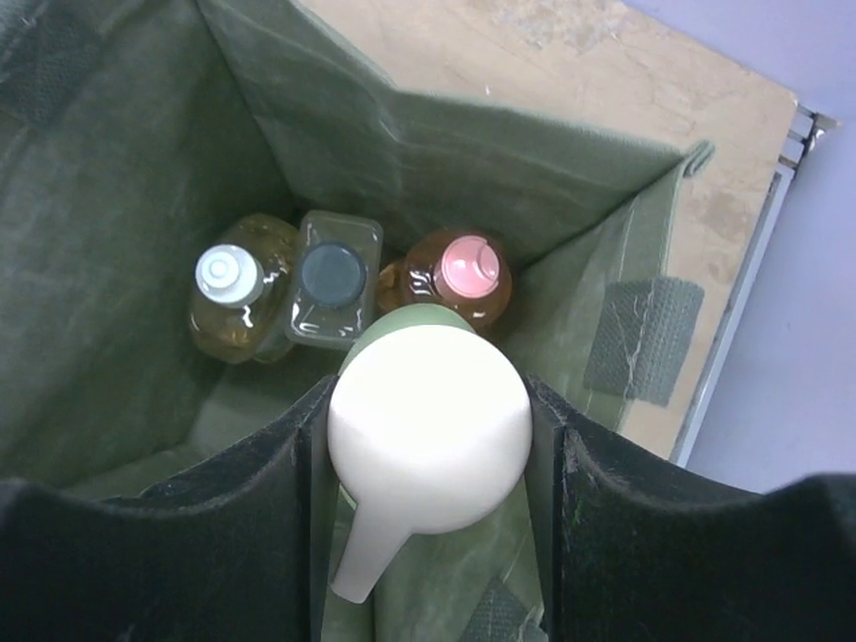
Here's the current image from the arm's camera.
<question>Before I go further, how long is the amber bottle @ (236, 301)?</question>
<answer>8.5 centimeters</answer>
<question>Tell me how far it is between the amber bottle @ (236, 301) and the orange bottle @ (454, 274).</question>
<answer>11.1 centimeters</answer>
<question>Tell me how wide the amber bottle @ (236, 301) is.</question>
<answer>4.9 centimeters</answer>
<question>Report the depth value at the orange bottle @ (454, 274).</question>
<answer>25.6 centimeters</answer>
